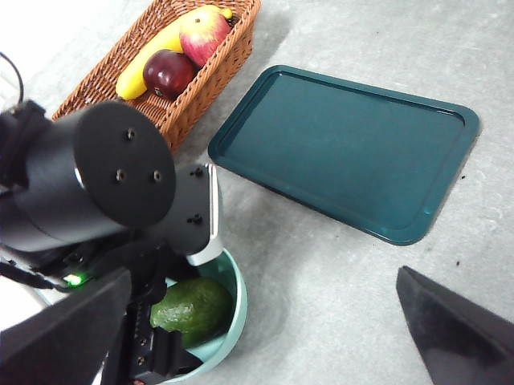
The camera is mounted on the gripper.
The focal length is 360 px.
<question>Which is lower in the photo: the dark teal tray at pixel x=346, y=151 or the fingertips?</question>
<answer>The fingertips</answer>
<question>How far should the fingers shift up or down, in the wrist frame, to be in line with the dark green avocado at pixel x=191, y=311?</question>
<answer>Down by 127 mm</answer>
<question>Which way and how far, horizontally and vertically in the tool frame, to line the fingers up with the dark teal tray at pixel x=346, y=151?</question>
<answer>Right by 89 mm / down by 29 mm</answer>
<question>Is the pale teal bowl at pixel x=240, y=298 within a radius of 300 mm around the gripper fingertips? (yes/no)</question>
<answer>Yes</answer>
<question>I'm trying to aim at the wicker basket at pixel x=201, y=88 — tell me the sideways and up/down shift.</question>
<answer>Left by 78 mm / up by 28 mm</answer>
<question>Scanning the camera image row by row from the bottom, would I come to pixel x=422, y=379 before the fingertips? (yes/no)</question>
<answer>Yes</answer>
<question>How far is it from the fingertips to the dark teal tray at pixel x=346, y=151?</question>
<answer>288 mm</answer>
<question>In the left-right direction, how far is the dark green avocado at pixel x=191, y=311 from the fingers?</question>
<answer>Left by 59 mm</answer>
